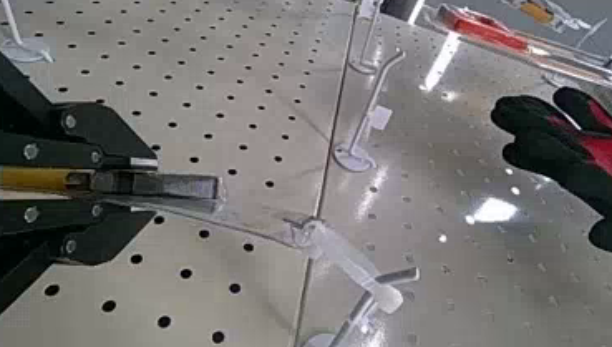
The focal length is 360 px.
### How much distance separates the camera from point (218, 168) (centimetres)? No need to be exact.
26 centimetres

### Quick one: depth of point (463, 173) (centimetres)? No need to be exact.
34 centimetres

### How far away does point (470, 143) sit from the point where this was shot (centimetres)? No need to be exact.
38 centimetres

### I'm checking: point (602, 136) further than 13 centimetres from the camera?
yep

